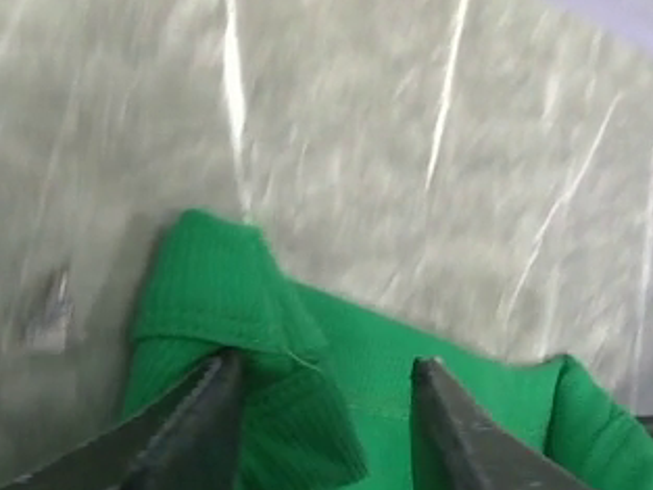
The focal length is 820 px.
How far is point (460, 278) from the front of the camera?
220mm

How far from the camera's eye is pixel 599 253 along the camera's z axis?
11.25 inches

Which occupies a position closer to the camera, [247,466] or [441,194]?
[247,466]

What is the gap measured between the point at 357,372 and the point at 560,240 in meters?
0.11

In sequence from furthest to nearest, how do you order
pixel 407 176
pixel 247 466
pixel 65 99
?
pixel 407 176, pixel 247 466, pixel 65 99

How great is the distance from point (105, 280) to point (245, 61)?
0.05 m

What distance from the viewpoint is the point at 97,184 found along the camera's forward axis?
0.14m

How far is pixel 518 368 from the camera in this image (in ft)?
0.80

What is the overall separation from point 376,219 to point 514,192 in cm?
6.6

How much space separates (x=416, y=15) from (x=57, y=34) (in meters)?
0.10

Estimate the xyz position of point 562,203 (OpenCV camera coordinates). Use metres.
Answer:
(0.077, -0.014, 0.266)

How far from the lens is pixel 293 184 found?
175mm

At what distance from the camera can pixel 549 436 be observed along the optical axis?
0.25m

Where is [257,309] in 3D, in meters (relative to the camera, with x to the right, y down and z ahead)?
(-0.013, 0.012, 0.152)

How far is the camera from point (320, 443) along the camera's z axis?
16.4 centimetres

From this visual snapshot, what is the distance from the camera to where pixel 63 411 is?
13.4 cm

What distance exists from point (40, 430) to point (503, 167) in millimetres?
155

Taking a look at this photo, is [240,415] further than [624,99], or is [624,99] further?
[624,99]

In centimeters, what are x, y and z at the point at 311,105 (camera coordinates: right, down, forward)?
(-0.3, -3.0, 17.9)

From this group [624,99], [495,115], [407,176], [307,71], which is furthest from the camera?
[624,99]

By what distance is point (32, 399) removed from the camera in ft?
0.43

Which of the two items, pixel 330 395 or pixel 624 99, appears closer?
pixel 330 395

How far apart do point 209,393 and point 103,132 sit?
5.0 centimetres
